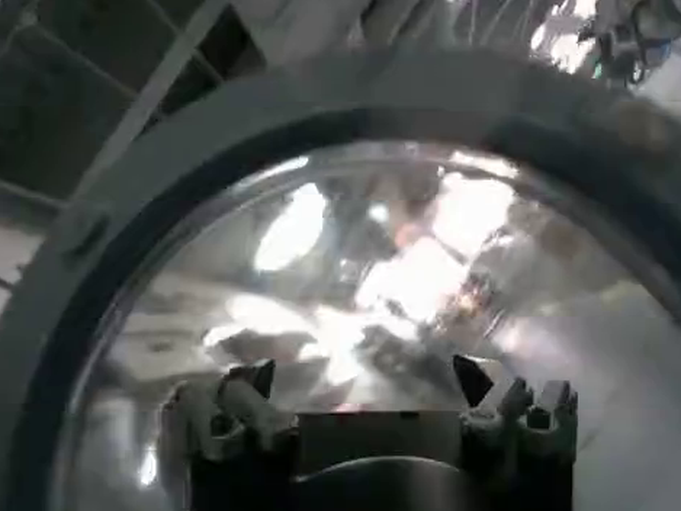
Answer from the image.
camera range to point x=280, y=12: 4.05 metres.
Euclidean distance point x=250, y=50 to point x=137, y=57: 1.43 metres.
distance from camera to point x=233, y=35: 4.65 metres.
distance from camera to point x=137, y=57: 3.85 metres.
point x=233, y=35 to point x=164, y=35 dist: 0.90 metres.
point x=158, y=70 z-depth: 4.09 metres.
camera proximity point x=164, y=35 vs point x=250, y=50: Point x=164, y=35.
